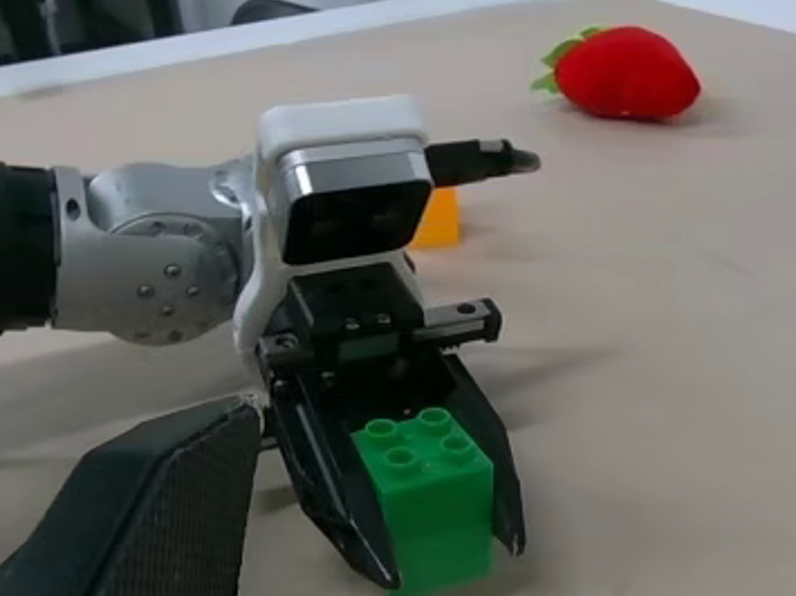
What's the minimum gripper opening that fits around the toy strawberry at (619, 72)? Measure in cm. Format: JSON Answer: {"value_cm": 6.2}
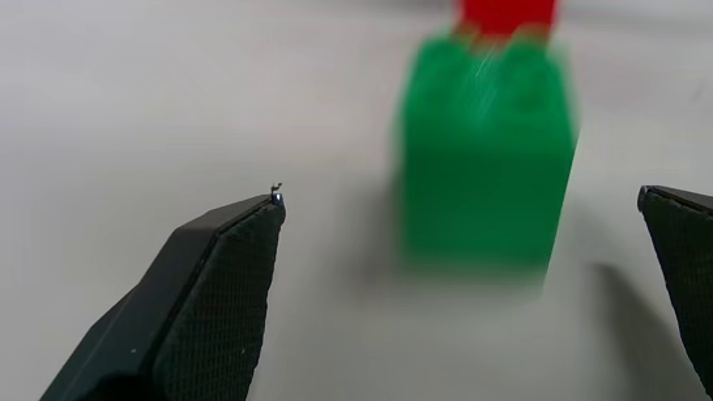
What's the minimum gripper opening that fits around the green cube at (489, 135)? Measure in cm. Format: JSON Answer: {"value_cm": 3.0}
